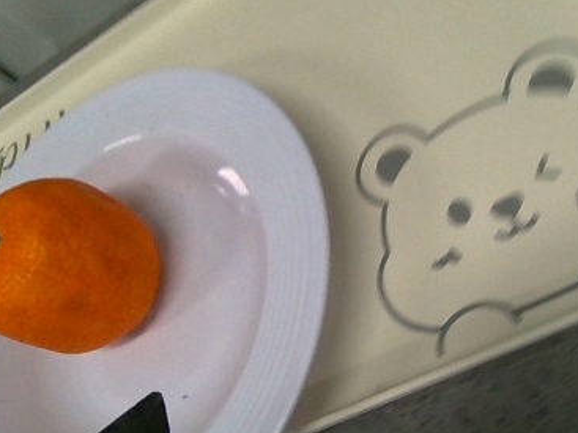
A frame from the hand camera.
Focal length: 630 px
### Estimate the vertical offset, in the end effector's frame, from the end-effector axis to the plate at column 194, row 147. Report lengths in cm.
down: 2.6

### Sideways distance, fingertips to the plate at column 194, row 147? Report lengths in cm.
left: 8.6

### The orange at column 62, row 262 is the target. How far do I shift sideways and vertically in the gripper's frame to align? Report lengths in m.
left: 0.123, down: 0.047

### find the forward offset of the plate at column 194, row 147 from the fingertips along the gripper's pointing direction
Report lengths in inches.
8.0

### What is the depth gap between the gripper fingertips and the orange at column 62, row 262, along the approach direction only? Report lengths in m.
0.132

